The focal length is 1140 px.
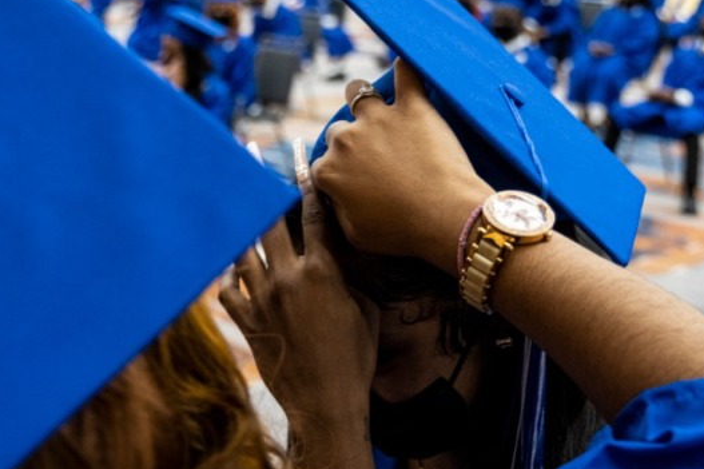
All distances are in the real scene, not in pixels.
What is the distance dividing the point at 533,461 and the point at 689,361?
46cm

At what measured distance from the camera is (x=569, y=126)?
130cm

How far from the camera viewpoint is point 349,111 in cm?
122

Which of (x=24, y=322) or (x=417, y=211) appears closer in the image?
(x=24, y=322)

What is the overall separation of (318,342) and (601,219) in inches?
12.5

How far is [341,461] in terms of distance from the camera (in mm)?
1116

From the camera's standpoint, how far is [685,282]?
637 centimetres

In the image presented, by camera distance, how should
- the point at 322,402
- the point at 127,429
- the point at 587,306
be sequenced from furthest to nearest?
the point at 322,402, the point at 587,306, the point at 127,429

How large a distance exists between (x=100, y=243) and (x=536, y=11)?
1366 centimetres

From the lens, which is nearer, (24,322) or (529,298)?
(24,322)

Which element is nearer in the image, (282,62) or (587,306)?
(587,306)

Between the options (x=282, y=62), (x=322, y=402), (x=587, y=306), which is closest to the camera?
(x=587, y=306)

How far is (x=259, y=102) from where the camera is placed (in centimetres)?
832

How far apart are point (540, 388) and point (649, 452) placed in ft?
1.48

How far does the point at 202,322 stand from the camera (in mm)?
779

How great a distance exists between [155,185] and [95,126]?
57 mm

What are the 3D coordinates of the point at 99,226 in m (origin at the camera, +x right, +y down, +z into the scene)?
(-0.16, -0.01, 0.72)

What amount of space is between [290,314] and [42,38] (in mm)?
425

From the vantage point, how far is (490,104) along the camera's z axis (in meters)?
1.17

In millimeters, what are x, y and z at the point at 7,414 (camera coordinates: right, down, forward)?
(-206, 108, 669)

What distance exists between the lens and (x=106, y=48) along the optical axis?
2.50ft

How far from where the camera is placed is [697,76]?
8549mm

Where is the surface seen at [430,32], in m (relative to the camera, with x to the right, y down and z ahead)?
(0.08, -0.21, 1.21)
